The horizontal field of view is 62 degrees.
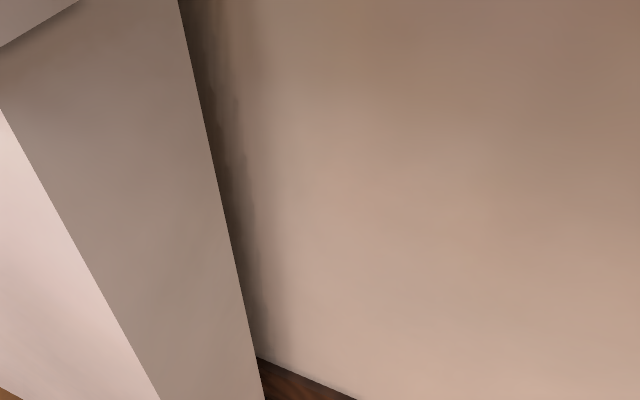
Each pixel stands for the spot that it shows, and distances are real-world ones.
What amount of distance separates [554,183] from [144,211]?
25.4 cm

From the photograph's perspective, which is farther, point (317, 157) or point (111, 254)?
point (317, 157)

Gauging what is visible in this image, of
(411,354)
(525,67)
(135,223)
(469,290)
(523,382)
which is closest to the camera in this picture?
(525,67)

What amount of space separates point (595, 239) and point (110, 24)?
0.315 meters

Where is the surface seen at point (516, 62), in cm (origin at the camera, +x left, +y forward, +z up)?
(-10.7, 28.8, 7.5)

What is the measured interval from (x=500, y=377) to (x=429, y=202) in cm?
22.1

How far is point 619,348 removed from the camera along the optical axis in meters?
0.405

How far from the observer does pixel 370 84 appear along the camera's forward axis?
0.339 metres

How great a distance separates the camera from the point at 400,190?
0.391 m

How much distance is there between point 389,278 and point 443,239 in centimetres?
8.1

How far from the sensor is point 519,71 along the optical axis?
0.954 feet

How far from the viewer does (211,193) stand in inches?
15.41

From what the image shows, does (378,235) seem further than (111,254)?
Yes

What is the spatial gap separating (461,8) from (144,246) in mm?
233

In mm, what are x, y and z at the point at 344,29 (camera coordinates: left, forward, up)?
(-15, 320, 103)

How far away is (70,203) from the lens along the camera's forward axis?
0.264m

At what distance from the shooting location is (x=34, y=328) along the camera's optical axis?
0.429 metres

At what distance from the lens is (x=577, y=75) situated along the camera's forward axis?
0.279m

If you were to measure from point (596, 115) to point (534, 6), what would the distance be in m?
0.071

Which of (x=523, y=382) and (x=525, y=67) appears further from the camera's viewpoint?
(x=523, y=382)

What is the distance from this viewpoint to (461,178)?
1.177ft

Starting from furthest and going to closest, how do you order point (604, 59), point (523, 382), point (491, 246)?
point (523, 382) → point (491, 246) → point (604, 59)

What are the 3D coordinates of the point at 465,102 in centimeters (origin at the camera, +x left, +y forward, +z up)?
(-8.8, 31.8, 5.9)
